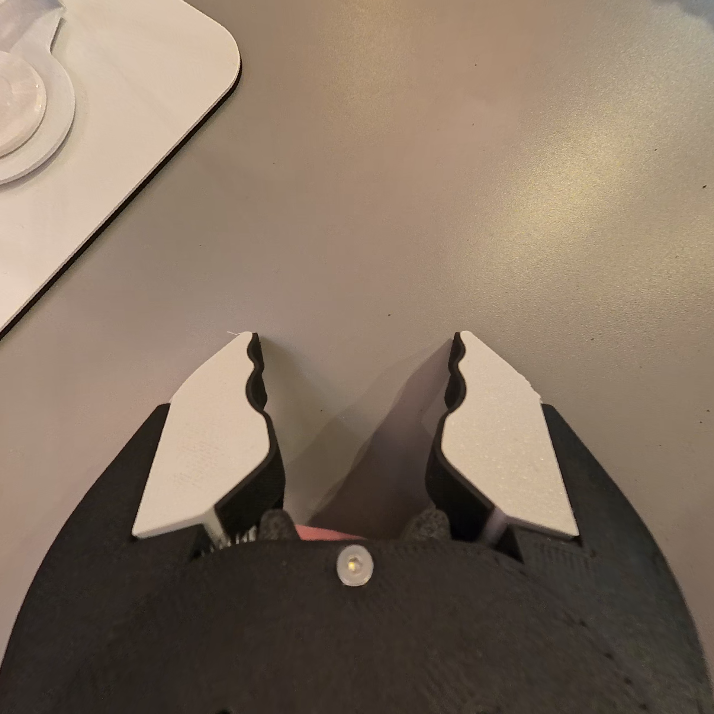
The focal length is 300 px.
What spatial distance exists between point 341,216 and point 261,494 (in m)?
0.132

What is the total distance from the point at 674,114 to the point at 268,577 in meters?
0.270

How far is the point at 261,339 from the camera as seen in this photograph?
14.2 cm

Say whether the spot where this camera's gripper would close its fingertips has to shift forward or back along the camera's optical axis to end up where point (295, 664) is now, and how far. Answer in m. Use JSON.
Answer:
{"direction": "back", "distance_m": 0.103}

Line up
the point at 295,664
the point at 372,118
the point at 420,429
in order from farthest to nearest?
the point at 372,118 > the point at 420,429 > the point at 295,664

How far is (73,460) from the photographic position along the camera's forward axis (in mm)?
133

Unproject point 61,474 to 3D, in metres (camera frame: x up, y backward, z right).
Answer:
(-0.052, -0.132, -0.130)

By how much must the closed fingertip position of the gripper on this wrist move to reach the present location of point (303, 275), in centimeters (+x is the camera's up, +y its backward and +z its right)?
(3.0, -0.4, -2.6)

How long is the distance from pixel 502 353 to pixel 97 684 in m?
0.151

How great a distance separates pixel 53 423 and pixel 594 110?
0.311 meters

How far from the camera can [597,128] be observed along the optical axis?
0.520ft

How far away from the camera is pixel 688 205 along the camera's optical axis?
0.152m

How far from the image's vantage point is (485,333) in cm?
14.2

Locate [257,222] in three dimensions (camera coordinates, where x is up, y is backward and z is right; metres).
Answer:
(0.068, -0.151, -0.050)

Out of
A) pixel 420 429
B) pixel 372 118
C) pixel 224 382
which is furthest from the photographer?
pixel 372 118

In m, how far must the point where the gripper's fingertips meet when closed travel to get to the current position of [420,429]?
0.052

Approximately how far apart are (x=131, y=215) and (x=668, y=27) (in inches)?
12.20

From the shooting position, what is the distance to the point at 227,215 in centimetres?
15.1

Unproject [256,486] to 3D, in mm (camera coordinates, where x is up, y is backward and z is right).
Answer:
(-29, -67, -23)

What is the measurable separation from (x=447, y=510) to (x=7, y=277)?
0.702 ft

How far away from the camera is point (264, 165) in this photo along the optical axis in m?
0.156

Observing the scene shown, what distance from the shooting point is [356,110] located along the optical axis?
0.161 m

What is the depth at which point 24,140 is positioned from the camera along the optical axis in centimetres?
14.8

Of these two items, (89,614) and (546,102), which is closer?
(89,614)

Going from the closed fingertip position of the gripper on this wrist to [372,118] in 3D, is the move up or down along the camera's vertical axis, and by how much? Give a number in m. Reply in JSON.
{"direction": "up", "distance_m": 0.116}

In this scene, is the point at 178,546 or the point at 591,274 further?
the point at 591,274

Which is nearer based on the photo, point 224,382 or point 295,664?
point 295,664
